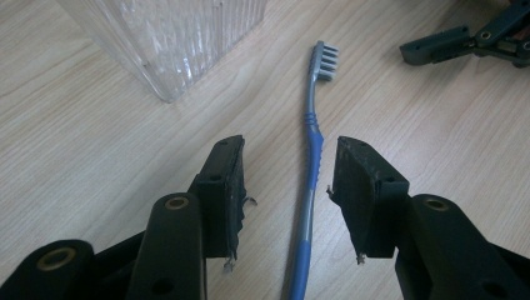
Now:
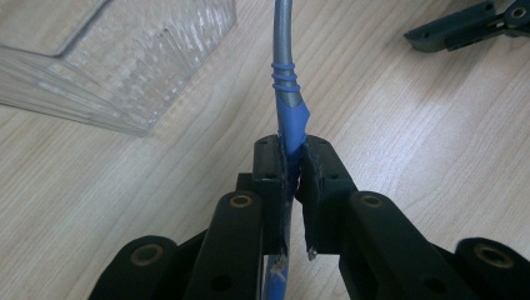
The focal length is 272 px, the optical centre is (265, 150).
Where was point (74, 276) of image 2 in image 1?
[86, 224]
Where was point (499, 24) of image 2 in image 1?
[471, 45]
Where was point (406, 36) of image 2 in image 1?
[401, 48]
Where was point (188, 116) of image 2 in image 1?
[214, 90]
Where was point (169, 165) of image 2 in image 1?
[192, 130]
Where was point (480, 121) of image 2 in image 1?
[455, 124]
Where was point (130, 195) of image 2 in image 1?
[152, 153]
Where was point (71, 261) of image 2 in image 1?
[86, 209]
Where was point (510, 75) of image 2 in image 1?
[476, 92]
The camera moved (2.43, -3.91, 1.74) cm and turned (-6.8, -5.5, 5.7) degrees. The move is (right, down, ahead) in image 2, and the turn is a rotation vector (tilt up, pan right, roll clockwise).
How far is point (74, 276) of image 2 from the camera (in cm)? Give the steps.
Same point in image 1: (86, 224)
Lens distortion: small
With the camera's turn undone = (86, 224) rotated by (6.8, 5.5, -5.7) degrees = (131, 202)
Disparity in y = 202 − 276 = -74 px
Pixels from centre = 202 − 150 = 52 px
Depth = (focal length × move down − pixels from centre × move ahead) / disparity = (272 × (-3.91) − 52 × 1.74) / (-74) = (-1063.52 − 90.48) / (-74) = -1154 / (-74) = 15.6 cm
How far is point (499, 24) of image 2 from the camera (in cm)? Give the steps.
Same point in image 1: (471, 45)
Lens distortion: small
With the camera's turn undone = (471, 45) rotated by (6.8, 5.5, -5.7) degrees = (516, -30)
Disparity in y = -30 − 24 = -54 px
Pixels from centre = -30 − 150 = -180 px
Depth = (focal length × move down − pixels from centre × move ahead) / disparity = (272 × (-3.91) − (-180) × 1.74) / (-54) = (-1063.52 − (-313.2)) / (-54) = -750.32 / (-54) = 13.9 cm
